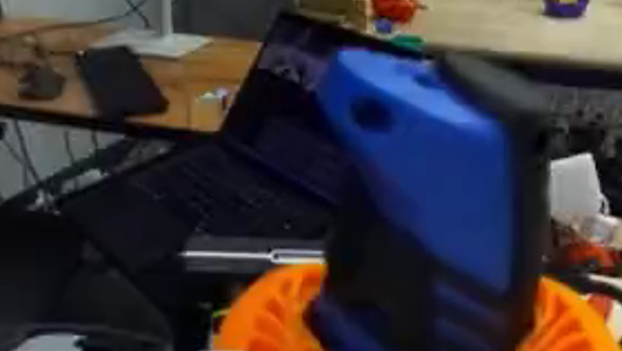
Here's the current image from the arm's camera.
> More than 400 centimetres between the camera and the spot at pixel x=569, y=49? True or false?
false
